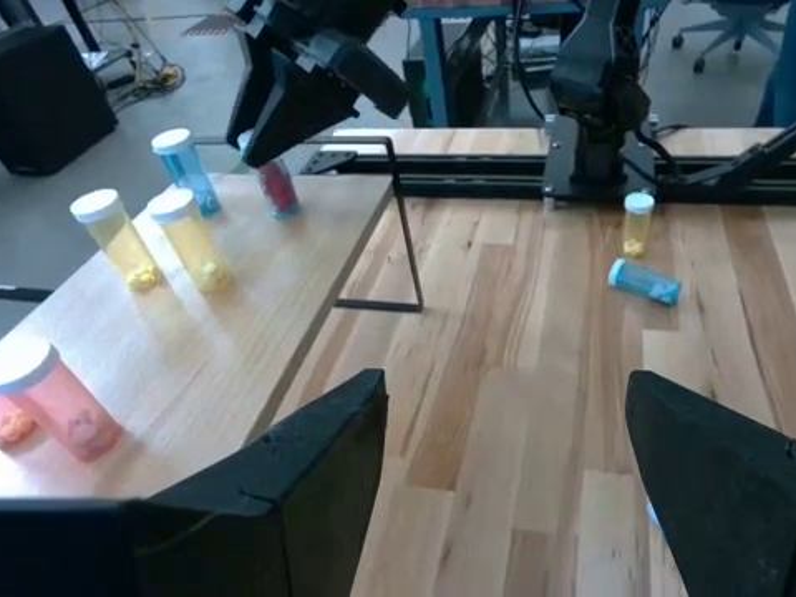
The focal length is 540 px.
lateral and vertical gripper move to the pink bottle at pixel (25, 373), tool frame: 196 millimeters to the left; 49 millimeters down
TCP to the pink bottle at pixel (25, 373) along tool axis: 102 millimeters
